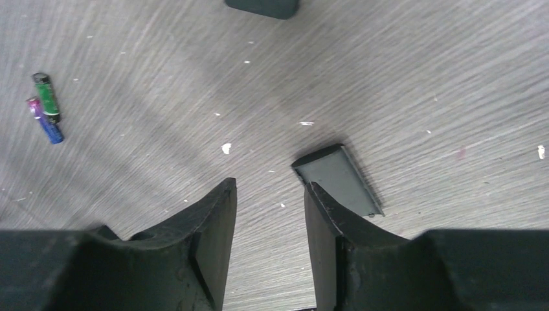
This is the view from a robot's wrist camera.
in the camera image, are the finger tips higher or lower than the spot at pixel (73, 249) In the camera image, the finger tips appear higher than the spot at pixel (73, 249).
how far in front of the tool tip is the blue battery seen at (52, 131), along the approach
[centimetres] Around 9.5 centimetres forward.
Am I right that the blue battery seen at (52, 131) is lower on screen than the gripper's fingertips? No.
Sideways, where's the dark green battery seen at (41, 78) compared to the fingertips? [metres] Maybe 0.184 metres to the left.
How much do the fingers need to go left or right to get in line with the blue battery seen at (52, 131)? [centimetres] 20.1 centimetres to the left, approximately.
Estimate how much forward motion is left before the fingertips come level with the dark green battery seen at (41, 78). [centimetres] The dark green battery seen at (41, 78): 10.6 centimetres.
